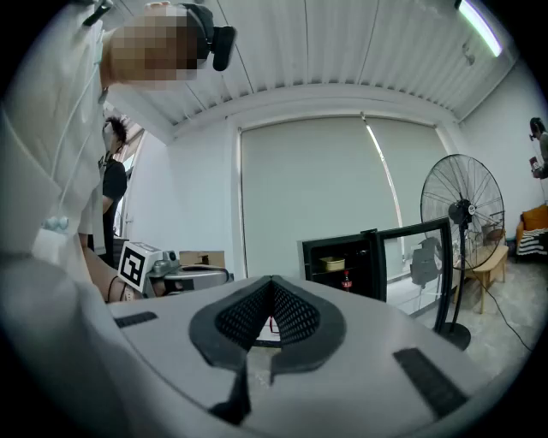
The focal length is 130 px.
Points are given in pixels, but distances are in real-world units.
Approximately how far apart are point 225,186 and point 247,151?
0.614 metres

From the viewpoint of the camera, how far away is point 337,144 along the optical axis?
4.496 feet

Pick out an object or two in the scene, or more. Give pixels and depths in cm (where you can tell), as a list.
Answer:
- pedestal fan (462, 210)
- red-capped bottle (345, 281): 66.1 cm
- container (333, 263): 63.9 cm

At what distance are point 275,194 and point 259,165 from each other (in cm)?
43.0

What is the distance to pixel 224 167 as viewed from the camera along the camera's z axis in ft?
4.383

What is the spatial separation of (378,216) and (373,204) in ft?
0.493

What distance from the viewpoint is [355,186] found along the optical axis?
1264mm

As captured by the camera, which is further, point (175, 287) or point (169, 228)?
point (169, 228)

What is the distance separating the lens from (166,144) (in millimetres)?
1623

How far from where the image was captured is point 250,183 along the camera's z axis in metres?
1.476

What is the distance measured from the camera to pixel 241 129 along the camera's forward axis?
1.610 metres

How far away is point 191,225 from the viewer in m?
1.289

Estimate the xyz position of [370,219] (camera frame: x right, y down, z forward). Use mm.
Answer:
(1020, 30, 1188)

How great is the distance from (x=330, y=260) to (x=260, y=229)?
800 mm

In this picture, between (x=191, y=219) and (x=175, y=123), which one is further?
(x=175, y=123)

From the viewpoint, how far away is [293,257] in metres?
1.271

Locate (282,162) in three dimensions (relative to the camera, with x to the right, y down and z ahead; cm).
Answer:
(9.3, -64.1, 144.7)

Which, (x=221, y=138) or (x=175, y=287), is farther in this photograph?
(x=221, y=138)
